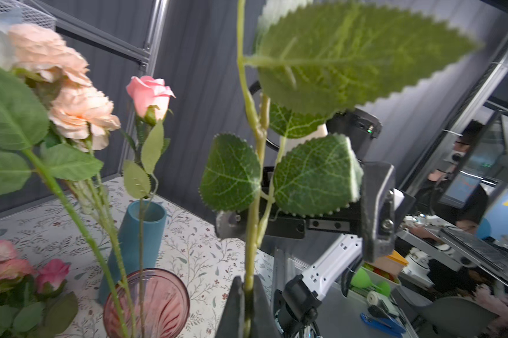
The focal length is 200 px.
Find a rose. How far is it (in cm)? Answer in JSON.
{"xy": [148, 91], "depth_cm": 25.2}
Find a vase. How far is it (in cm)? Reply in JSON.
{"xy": [154, 215], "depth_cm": 41.1}
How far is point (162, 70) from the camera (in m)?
0.737
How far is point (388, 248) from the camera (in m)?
0.134
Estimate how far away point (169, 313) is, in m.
0.270
